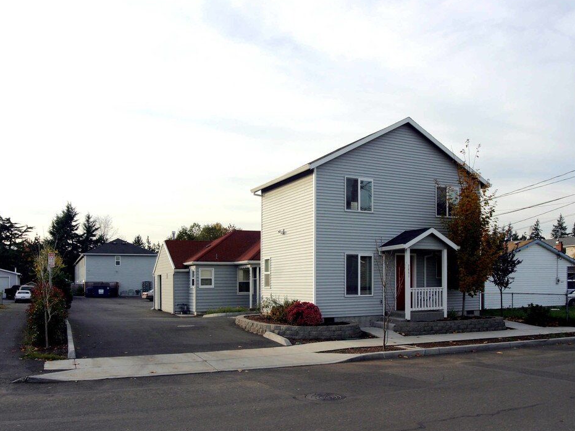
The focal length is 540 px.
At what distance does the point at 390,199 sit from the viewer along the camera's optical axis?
20.8m

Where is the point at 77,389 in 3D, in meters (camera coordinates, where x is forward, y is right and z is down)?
(10.11, -3.94, 3.27)

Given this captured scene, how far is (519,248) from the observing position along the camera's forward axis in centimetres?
3015

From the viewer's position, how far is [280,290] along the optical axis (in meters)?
21.9

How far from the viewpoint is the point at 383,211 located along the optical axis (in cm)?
2059

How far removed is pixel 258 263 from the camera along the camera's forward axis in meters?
28.6

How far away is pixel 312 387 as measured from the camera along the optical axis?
10307 millimetres

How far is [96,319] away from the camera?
2471 centimetres

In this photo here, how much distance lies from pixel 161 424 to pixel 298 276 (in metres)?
13.0

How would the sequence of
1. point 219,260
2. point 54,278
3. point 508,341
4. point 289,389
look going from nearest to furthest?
1. point 289,389
2. point 508,341
3. point 54,278
4. point 219,260

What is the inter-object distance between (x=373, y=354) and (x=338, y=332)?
319 centimetres

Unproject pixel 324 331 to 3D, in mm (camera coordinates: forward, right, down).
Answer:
(17192, 1180, 3707)

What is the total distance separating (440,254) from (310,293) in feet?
18.9

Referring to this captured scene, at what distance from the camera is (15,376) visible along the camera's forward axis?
36.6 feet

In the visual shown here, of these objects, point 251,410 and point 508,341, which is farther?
point 508,341

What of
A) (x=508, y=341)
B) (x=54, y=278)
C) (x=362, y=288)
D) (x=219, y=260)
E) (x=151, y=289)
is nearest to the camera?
(x=508, y=341)

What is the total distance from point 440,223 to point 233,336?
959 cm

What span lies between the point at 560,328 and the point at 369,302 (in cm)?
700

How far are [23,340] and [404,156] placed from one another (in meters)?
14.8

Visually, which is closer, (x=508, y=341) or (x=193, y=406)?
(x=193, y=406)

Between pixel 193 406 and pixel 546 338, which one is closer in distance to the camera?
pixel 193 406

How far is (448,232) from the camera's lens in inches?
851

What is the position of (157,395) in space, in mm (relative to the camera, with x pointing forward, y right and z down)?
(9608, -2310, 3207)
